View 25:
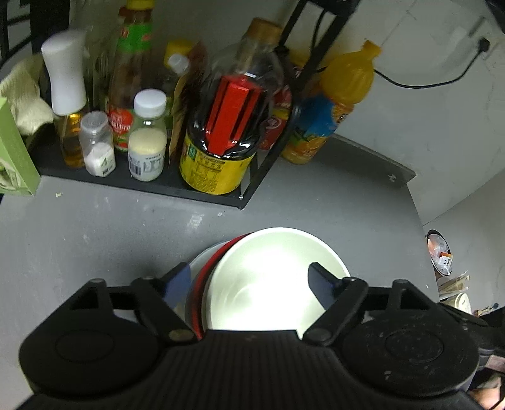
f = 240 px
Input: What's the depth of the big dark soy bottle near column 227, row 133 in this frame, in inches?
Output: 9.5 inches
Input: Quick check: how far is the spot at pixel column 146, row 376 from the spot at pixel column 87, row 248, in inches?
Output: 11.1 inches
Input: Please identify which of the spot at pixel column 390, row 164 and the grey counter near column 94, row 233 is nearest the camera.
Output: The grey counter near column 94, row 233
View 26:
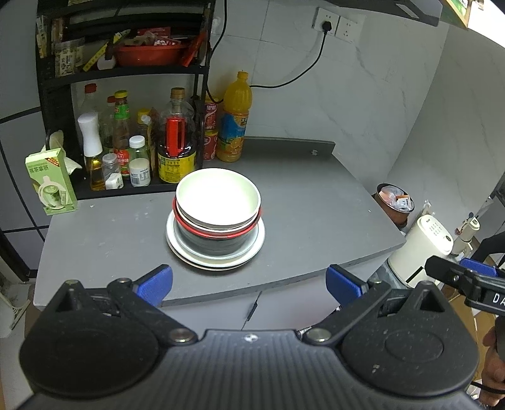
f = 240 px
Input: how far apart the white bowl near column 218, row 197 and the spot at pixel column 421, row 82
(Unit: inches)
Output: 45.6 inches
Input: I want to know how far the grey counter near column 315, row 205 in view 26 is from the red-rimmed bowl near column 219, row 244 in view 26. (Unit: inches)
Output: 14.1 inches
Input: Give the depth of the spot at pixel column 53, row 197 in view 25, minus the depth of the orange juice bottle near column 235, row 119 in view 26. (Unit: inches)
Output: -14.8 inches
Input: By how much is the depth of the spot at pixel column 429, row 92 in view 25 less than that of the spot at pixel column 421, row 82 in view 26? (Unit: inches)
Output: 17.2 inches
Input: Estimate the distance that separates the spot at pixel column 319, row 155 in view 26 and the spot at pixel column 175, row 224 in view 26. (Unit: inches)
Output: 25.8 inches
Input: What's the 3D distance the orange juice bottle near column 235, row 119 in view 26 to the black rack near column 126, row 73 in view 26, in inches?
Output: 13.1 inches
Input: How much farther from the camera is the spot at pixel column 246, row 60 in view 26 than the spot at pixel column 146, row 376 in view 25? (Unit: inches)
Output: 21.7 inches
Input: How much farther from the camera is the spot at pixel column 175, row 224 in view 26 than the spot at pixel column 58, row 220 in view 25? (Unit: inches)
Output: 7.8 inches
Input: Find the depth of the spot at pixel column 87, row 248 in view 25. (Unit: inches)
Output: 9.8 inches
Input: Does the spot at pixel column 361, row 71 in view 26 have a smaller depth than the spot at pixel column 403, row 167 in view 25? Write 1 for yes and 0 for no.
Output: 0
